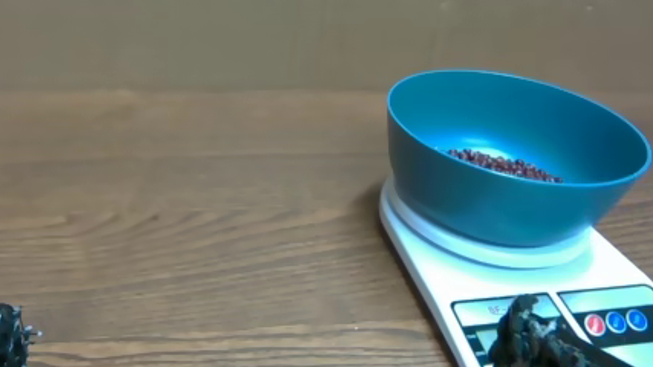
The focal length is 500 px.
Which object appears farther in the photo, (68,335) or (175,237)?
(175,237)

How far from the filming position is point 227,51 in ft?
1.91

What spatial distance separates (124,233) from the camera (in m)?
0.36

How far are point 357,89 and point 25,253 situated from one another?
43.4cm

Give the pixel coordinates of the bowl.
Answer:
[516, 172]

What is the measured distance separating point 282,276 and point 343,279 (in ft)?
0.14

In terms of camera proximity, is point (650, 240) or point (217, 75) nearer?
point (650, 240)

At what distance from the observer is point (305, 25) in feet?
1.92

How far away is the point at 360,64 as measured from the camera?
0.63m

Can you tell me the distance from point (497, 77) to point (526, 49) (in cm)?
28.3

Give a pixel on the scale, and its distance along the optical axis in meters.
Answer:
(610, 324), 0.322 meters

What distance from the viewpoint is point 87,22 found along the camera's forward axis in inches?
20.70

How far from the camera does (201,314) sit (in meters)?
0.31

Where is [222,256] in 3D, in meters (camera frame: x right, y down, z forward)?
(-0.075, 0.052, 0.354)

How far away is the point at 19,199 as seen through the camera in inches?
14.84

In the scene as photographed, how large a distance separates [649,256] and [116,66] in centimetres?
55.2

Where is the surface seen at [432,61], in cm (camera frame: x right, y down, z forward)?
(13.3, -15.6, 64.6)

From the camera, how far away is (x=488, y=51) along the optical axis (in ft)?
2.15

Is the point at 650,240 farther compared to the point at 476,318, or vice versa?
the point at 650,240
